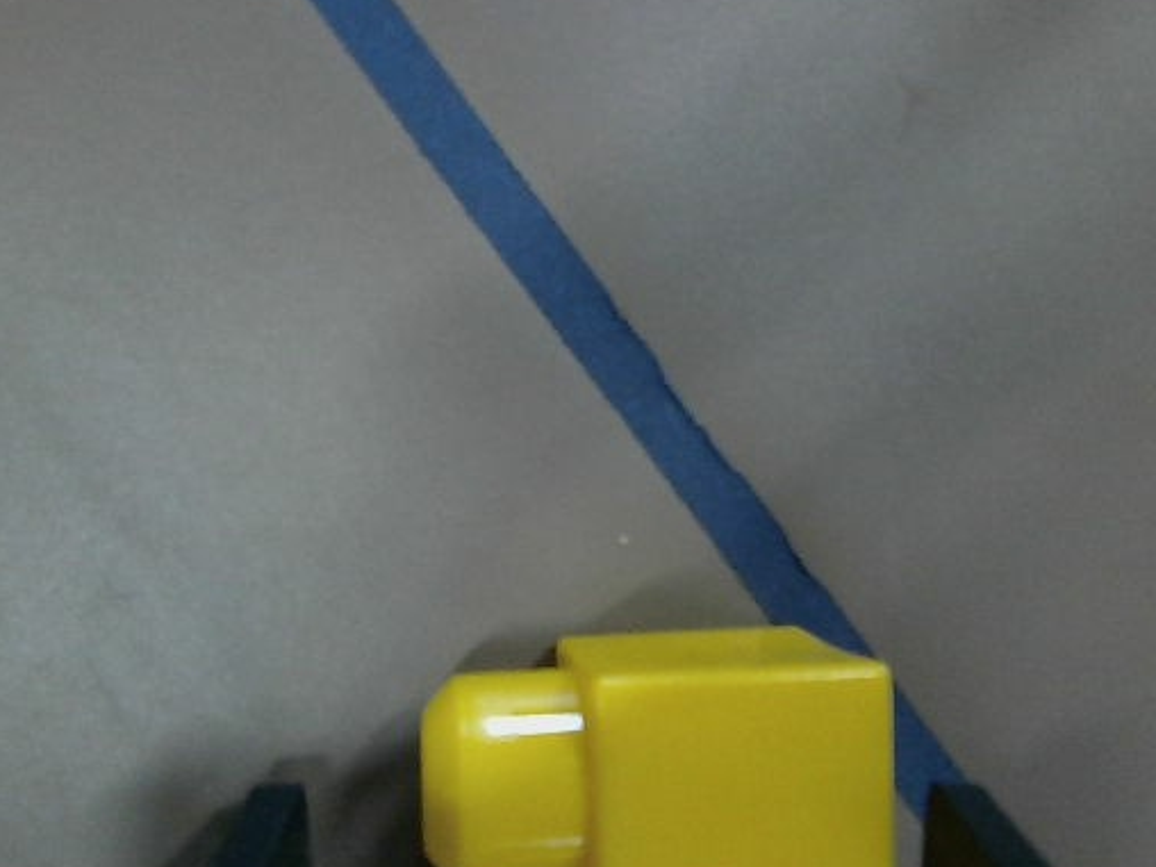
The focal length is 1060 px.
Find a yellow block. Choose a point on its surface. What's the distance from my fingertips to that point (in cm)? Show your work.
Where the fingertips would meet: pixel (624, 803), depth ~ 16.0 cm
Yellow block: pixel (690, 779), depth ~ 12.7 cm
Ahead = object depth - fingertip depth = 12.7 - 16.0 = -3.3 cm
Right of the fingertips ~ 0.5 cm
Down from the fingertips ~ -1.5 cm
Straight-line distance = sqrt(ahead**2 + right**2 + down**2) = sqrt((-3.3)**2 + 0.5**2 + (-1.5)**2) = 3.7 cm
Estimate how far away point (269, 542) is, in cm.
15.0
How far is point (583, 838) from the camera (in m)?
0.128
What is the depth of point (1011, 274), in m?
0.171
